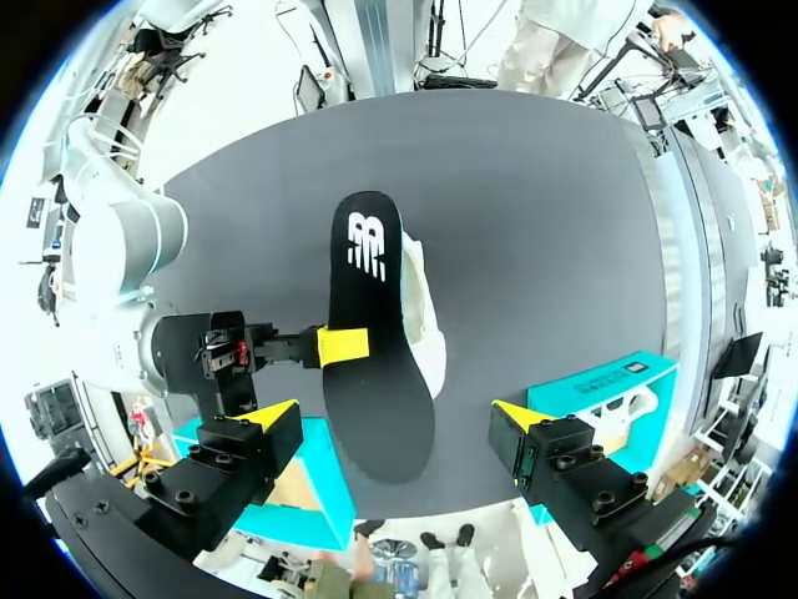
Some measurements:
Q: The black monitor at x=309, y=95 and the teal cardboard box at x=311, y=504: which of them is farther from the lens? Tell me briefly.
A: The black monitor is more distant.
